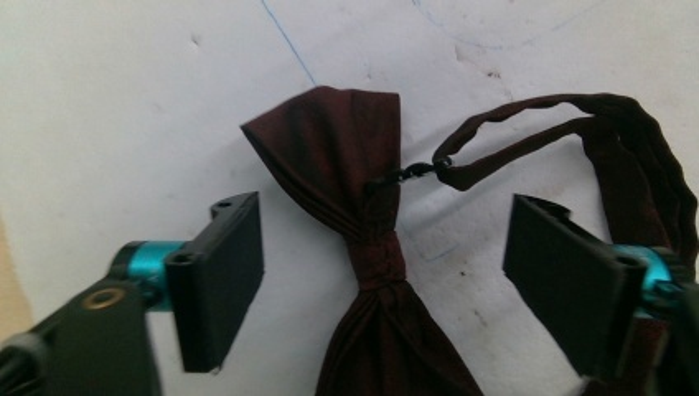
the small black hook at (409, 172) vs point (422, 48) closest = small black hook at (409, 172)
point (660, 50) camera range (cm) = 13.5
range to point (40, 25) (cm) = 15.6
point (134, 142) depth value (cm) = 14.3
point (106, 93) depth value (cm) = 14.8
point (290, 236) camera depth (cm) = 13.2
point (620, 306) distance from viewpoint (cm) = 5.9
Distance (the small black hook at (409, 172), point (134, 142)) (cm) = 11.0
